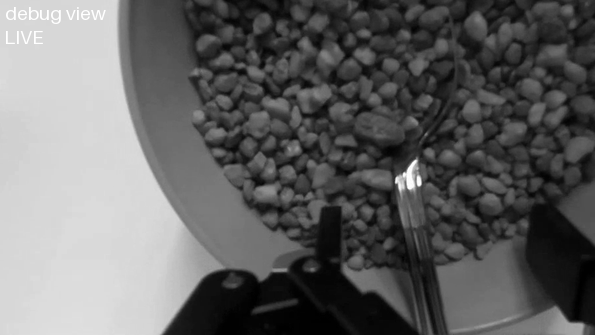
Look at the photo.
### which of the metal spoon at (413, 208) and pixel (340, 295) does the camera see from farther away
metal spoon at (413, 208)

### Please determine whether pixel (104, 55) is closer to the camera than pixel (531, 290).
no

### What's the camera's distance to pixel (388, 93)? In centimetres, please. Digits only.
16.8

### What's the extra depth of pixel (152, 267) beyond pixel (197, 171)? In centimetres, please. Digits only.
5.3

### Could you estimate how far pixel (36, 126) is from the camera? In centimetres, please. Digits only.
21.0

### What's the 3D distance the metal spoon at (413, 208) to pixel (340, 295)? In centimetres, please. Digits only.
7.3

